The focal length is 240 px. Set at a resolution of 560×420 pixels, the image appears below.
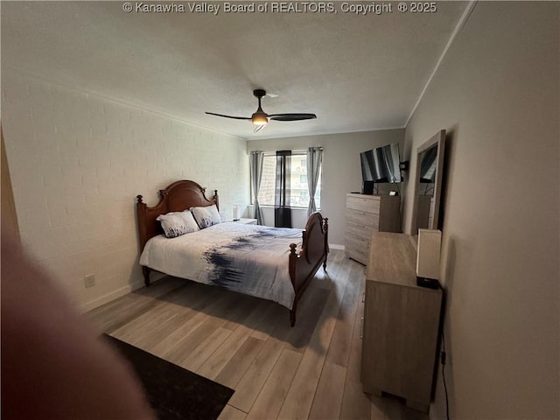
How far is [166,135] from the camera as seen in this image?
3.37 meters

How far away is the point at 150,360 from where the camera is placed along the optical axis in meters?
1.91

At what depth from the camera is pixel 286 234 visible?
11.3ft

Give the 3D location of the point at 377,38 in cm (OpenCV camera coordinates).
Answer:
(64, -112, 157)

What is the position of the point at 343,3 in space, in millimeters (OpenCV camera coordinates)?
(337, -1094, 1271)

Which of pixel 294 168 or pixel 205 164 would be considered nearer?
pixel 205 164

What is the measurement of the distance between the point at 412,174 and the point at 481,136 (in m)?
1.87

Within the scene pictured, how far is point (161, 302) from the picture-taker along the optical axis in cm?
277

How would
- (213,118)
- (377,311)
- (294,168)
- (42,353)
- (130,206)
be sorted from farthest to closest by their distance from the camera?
(294,168) > (213,118) > (130,206) > (377,311) > (42,353)

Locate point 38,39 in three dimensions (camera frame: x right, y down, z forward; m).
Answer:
(-1.59, -1.12, 1.58)

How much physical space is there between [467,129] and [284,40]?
1218mm

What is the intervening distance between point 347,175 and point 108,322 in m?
4.06

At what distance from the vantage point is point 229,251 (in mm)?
2639

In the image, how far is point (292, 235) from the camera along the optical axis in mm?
3357

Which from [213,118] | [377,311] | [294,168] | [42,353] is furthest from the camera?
[294,168]

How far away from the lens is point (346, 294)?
2.94 metres

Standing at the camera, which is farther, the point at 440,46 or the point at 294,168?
the point at 294,168

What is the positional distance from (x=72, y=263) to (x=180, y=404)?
1.84 metres

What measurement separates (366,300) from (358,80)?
190 cm

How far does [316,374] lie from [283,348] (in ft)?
1.15

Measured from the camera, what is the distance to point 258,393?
1626 mm

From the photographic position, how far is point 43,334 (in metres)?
0.23

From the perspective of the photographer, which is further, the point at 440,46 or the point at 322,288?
the point at 322,288
